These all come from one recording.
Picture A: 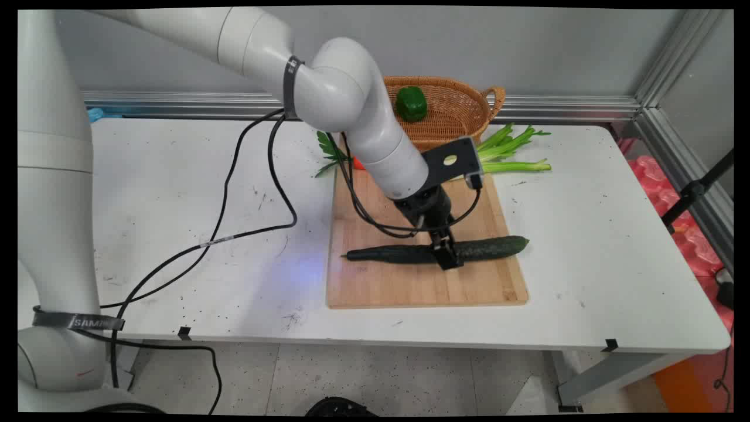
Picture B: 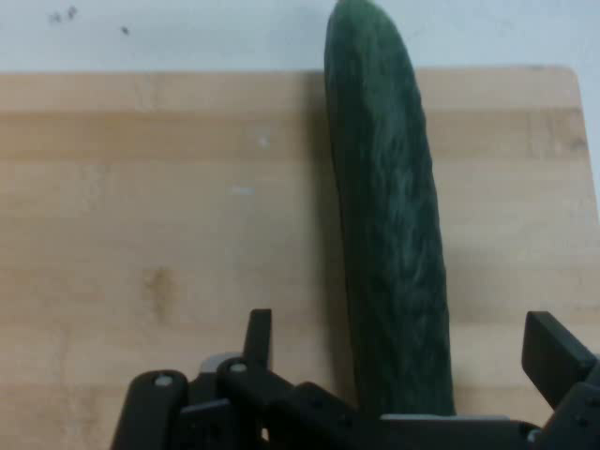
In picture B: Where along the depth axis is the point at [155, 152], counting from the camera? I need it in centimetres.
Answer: 25cm
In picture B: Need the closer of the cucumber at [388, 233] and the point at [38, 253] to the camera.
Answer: The cucumber at [388, 233]
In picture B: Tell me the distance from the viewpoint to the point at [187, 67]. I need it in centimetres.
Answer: 27cm
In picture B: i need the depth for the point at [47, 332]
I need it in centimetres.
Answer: 23cm
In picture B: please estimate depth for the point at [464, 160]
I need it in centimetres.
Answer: 25cm
